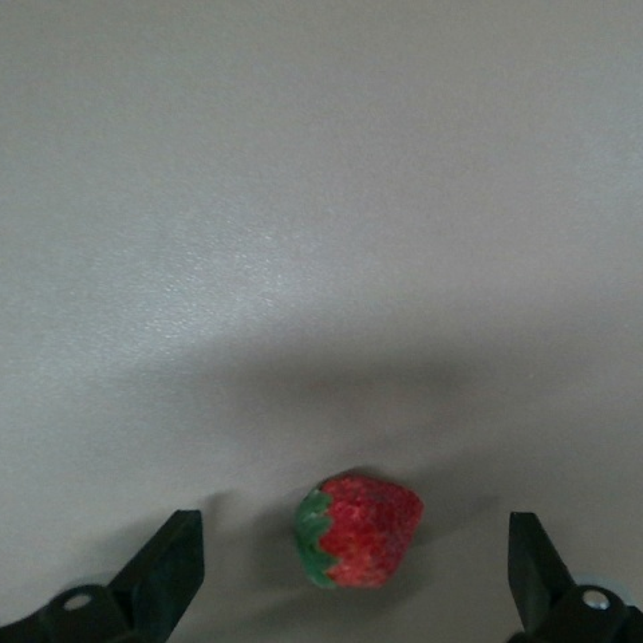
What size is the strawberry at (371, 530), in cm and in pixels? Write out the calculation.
Actual span ≈ 3.6 cm
Endpoints: (296, 530), (414, 530)
Apparent span = 414 - 296 = 118 px
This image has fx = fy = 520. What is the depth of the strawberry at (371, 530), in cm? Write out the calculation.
Depth = focal length × actual span / apparent span = 520 × 3.6 / 118 = 15.9 cm
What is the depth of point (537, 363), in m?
0.18
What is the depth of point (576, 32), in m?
0.18
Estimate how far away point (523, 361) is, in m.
0.18
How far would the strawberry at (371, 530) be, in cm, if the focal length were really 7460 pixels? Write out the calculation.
Depth = focal length × actual span / apparent span = 7460 × 3.6 / 118 = 227.6 cm
